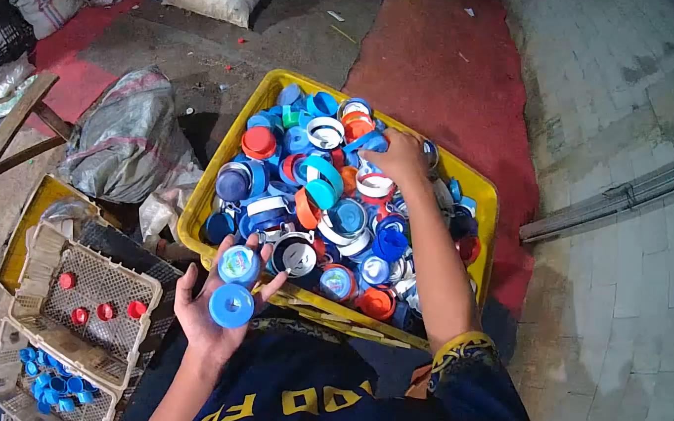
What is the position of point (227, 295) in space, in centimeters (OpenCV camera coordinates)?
(-13.7, 10.8, 35.6)

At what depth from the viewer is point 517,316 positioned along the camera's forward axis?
1734 mm

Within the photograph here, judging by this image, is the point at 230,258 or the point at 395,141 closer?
the point at 230,258

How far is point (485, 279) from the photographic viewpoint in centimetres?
61.8

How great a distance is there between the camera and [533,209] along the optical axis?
1.893 meters

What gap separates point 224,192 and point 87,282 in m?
0.726

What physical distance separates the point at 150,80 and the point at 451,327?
1429mm

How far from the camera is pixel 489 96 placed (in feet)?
7.635

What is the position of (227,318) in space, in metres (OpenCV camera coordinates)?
(-0.136, 0.137, 0.349)

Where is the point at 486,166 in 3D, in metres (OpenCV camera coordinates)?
(1.145, -0.345, 2.082)

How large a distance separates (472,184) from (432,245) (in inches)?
15.08

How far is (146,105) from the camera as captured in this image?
104.3 cm

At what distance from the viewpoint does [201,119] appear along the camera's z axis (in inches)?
78.73

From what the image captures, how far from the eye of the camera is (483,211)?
71.0 cm

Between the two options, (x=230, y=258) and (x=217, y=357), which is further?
(x=230, y=258)

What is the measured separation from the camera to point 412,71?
2.200m

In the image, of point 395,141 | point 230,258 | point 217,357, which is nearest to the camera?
point 217,357

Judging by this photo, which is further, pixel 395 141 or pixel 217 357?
pixel 395 141

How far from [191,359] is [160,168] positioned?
1.060m

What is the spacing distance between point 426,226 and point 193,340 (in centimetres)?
35.6

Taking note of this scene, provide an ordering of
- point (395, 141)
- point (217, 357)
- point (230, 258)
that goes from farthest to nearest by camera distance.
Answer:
1. point (395, 141)
2. point (230, 258)
3. point (217, 357)

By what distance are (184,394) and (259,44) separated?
211.3cm

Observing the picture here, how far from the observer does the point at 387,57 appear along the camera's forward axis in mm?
2198
